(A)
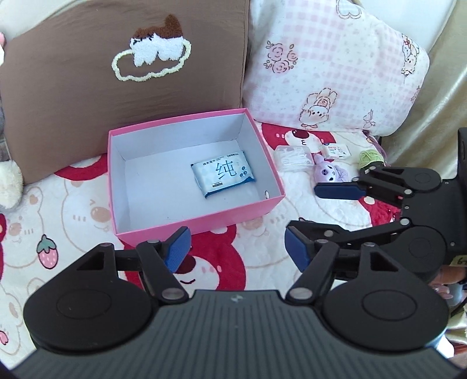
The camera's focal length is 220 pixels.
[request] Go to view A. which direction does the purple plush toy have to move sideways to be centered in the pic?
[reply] left
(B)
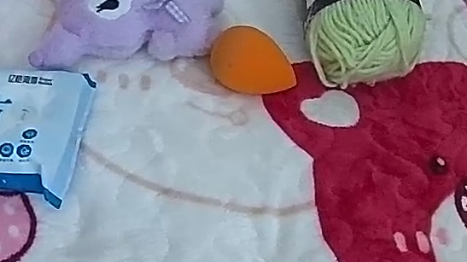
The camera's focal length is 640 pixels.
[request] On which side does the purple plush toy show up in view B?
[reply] left
